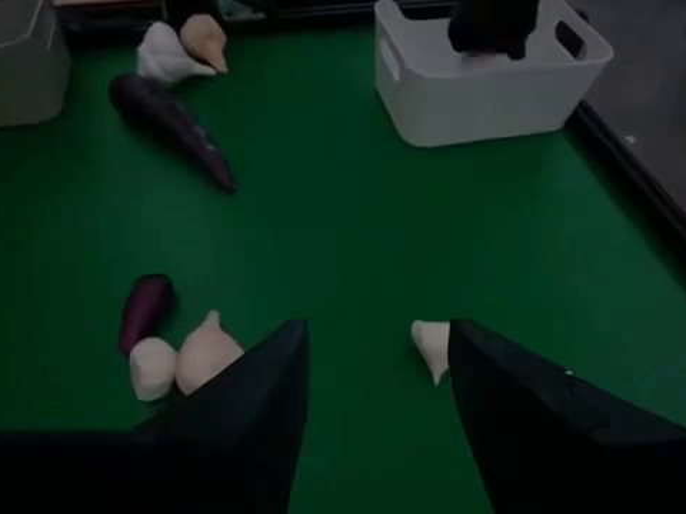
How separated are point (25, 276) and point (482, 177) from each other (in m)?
0.381

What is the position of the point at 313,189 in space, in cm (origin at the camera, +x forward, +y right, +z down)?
(40.5, -2.5, -5.9)

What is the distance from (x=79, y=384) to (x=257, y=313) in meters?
0.121

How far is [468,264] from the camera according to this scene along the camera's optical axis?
366mm

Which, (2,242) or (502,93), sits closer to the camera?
(2,242)

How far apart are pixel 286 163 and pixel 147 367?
0.221 m

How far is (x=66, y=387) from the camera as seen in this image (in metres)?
0.291

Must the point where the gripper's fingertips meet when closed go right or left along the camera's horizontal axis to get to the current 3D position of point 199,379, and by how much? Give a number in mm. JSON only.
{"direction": "left", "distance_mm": 92}

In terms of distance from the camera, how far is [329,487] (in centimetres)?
26.6

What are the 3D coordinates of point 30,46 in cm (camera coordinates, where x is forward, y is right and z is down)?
(38.3, -26.0, -17.5)

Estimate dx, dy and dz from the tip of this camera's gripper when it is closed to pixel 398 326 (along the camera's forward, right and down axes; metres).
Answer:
(0.221, 0.029, 0.030)

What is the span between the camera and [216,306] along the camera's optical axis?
33.2 centimetres

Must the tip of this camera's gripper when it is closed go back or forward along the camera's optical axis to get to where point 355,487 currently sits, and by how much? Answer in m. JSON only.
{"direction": "forward", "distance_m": 0.158}

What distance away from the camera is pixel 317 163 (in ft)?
1.388

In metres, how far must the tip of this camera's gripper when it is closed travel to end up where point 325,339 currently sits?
0.216

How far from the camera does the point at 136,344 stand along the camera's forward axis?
0.960 feet

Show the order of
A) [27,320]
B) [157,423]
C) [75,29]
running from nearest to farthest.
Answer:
1. [157,423]
2. [27,320]
3. [75,29]

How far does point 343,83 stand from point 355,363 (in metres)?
0.316

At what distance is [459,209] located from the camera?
0.400 m

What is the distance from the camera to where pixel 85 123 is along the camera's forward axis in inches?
17.22

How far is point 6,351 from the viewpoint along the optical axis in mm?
302

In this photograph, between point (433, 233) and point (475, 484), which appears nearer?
point (475, 484)

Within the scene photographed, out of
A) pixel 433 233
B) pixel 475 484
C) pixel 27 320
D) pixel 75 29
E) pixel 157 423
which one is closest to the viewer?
pixel 157 423

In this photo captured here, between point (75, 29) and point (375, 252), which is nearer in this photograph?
point (375, 252)

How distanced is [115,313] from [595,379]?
13.18 inches

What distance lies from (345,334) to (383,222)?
0.358 ft

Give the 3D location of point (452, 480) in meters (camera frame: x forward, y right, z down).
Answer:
(0.272, 0.064, 0.132)
